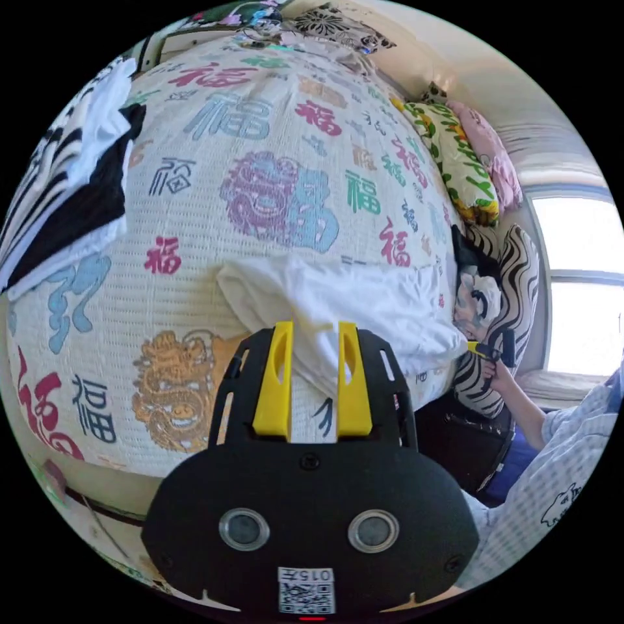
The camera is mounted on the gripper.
Give the depth of the surface at x=197, y=173 relative to the camera. In mm, please. Digits only. Answer: 149
Who's farther from the camera here, the patterned quilt at x=260, y=162 or the surface at x=474, y=302? Answer: surface at x=474, y=302
Measure how far the surface at x=169, y=236 and the surface at x=161, y=233 are from each other. In mm, please. Digits only. Answer: 11
